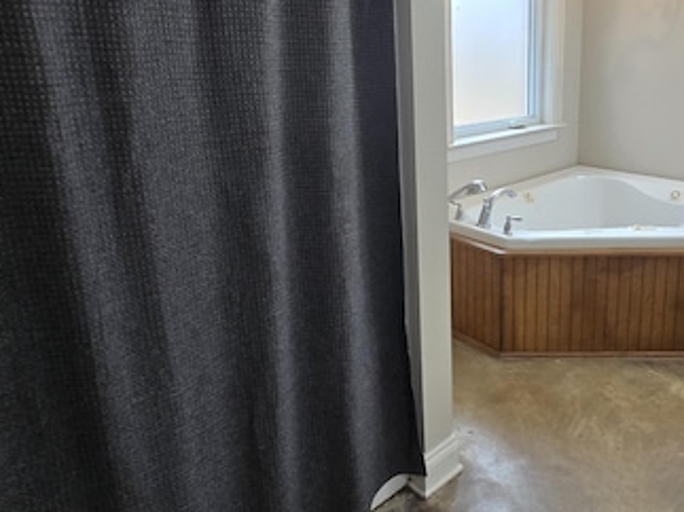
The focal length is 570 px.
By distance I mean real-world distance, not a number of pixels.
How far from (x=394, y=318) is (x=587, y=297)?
113 cm

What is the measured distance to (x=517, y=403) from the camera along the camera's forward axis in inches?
83.5

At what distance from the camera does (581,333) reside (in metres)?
2.35

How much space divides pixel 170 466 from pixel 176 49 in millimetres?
829

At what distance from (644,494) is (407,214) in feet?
3.58

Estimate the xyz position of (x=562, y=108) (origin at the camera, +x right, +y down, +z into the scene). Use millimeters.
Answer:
(1348, -896, 3180)

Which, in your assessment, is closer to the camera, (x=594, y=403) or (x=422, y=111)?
(x=422, y=111)

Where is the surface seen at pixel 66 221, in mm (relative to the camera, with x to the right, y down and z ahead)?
(-447, -70, 1062)

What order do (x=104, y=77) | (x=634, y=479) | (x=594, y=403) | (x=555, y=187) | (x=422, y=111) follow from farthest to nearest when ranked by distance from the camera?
1. (x=555, y=187)
2. (x=594, y=403)
3. (x=634, y=479)
4. (x=422, y=111)
5. (x=104, y=77)

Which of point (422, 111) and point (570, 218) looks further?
point (570, 218)

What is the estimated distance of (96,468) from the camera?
1.23 meters

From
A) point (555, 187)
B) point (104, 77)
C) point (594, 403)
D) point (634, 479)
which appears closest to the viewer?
point (104, 77)

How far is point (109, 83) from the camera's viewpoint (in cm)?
106

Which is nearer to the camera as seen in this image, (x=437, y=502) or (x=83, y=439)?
(x=83, y=439)

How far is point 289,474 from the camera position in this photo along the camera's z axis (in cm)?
146

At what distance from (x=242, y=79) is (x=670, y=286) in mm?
1925

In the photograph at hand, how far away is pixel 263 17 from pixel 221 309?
616mm

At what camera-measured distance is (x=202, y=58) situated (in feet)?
3.75

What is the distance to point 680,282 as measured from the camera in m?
2.17

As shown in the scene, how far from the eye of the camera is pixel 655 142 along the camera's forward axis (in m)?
2.95

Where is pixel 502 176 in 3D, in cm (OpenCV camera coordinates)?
(91, -45, 301)

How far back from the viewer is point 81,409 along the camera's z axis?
3.87 feet

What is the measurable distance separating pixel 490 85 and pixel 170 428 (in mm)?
2458
